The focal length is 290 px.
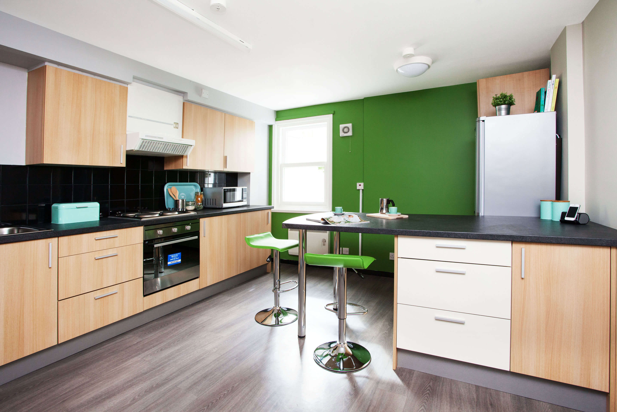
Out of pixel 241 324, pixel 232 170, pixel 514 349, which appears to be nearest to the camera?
pixel 514 349

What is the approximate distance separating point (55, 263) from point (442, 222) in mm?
2684

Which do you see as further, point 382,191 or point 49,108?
point 382,191

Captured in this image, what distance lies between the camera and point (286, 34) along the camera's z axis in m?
2.39

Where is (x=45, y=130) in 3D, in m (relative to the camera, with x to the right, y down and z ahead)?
(-1.96, -0.56, 2.17)

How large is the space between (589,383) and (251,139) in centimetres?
409

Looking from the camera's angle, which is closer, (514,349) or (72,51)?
(514,349)

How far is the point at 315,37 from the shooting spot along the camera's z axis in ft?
7.97

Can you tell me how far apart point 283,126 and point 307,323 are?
3282mm

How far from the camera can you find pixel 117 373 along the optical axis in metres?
1.86

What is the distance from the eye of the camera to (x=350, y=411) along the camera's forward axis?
1524mm

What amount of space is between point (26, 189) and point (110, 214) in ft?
2.21

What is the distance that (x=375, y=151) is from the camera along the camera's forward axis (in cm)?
407

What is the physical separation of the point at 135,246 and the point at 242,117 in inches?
94.3

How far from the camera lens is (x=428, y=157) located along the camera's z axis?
373 centimetres

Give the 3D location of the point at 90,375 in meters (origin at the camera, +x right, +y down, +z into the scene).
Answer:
(-1.38, 1.07, 1.84)

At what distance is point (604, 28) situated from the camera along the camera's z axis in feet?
6.28

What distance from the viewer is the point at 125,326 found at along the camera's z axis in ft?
7.93

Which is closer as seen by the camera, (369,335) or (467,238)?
(467,238)

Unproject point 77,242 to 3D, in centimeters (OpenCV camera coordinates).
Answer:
(-165, 26, 208)

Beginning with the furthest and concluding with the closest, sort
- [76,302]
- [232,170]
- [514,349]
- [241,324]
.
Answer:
[232,170], [241,324], [76,302], [514,349]

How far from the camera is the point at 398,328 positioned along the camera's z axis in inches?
73.2

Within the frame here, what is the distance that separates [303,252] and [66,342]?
177 cm
